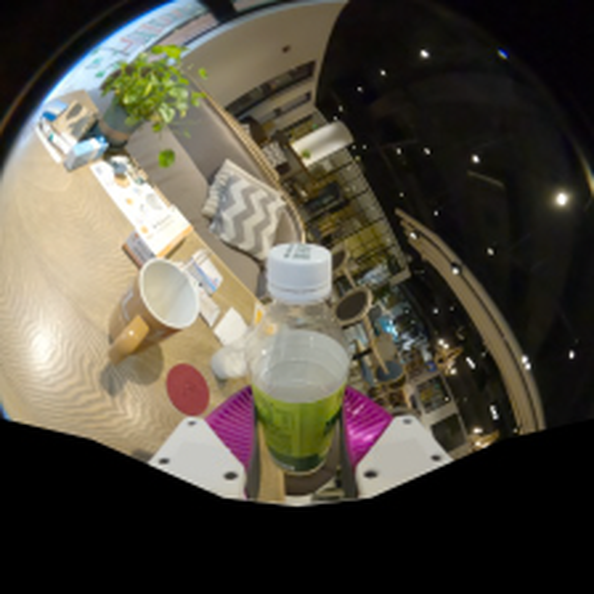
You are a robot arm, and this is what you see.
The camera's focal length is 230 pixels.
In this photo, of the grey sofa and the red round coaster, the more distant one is the grey sofa.
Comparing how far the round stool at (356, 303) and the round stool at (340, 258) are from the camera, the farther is the round stool at (340, 258).
